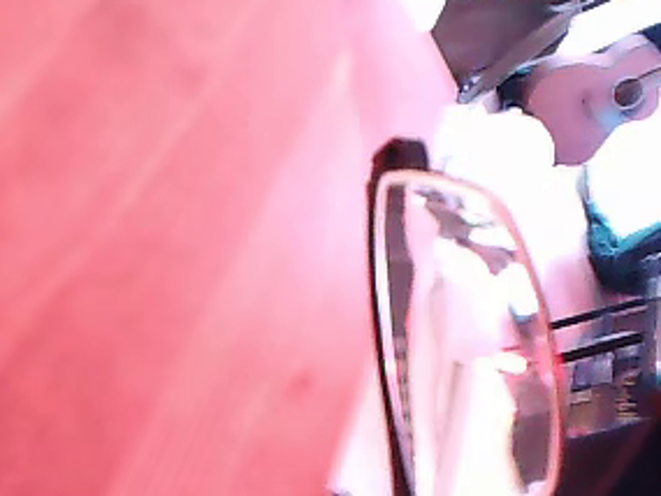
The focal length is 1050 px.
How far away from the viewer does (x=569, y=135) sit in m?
3.428

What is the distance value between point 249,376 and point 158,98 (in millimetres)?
99

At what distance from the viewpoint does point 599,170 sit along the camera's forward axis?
395.8 centimetres

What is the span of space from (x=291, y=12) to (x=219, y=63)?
0.080 metres

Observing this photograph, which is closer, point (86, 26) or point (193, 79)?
point (86, 26)

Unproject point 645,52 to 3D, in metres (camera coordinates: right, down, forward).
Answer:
(1.037, -0.642, 3.462)

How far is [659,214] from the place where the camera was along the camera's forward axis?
12.645 ft

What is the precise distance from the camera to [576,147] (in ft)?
11.269

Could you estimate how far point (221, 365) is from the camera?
0.348 metres

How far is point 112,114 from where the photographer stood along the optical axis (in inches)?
13.50

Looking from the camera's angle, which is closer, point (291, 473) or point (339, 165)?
point (291, 473)

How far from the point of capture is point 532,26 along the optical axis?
9.581 feet

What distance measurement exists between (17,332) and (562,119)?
10.756 ft

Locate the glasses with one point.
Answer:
(465, 362)

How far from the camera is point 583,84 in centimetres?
341.7

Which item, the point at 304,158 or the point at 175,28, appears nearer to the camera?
the point at 175,28

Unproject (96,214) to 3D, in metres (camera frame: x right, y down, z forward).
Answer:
(-0.069, -0.009, 0.320)

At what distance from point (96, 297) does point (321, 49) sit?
226mm
